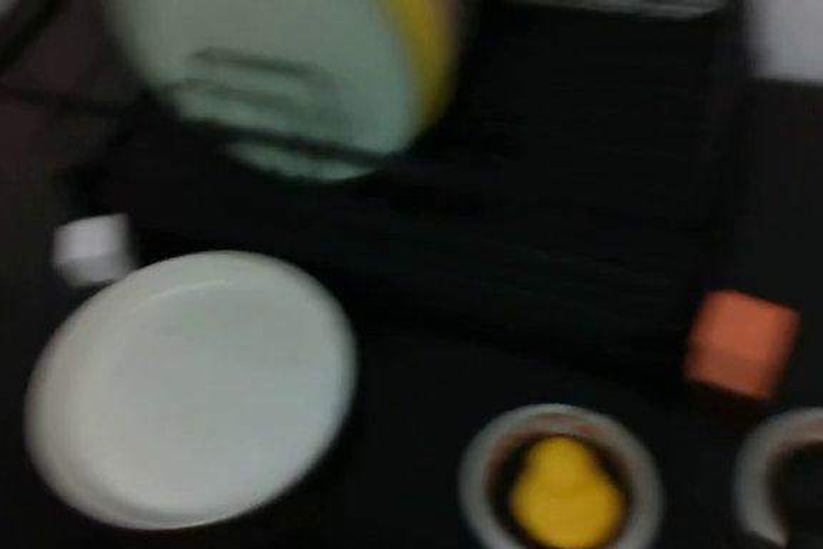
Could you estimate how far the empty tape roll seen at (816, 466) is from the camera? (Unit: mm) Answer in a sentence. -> Seen from the camera, the empty tape roll seen at (816, 466) lies at a depth of 432 millimetres.
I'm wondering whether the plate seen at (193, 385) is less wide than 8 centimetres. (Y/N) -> N
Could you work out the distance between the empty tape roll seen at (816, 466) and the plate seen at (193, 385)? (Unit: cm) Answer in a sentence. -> The vector from the empty tape roll seen at (816, 466) to the plate seen at (193, 385) has a length of 34.8 centimetres.
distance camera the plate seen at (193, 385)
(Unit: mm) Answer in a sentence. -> Seen from the camera, the plate seen at (193, 385) lies at a depth of 526 millimetres.
